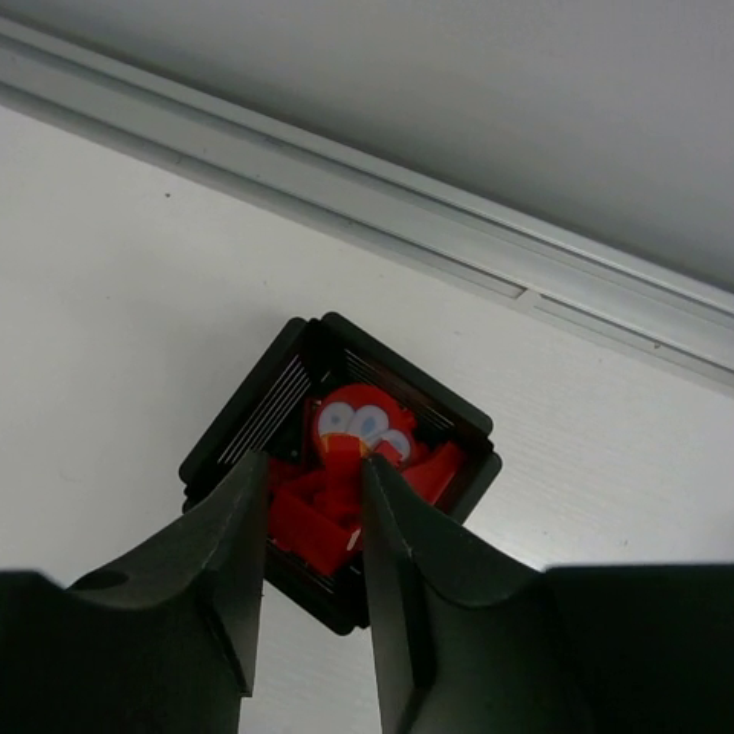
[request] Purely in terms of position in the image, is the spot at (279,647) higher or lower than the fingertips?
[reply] Lower.
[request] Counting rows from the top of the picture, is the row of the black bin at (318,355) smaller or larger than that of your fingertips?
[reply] Smaller.
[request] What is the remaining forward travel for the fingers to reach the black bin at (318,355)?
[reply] 8.0 centimetres.
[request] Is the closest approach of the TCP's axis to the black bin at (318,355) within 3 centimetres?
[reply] No.
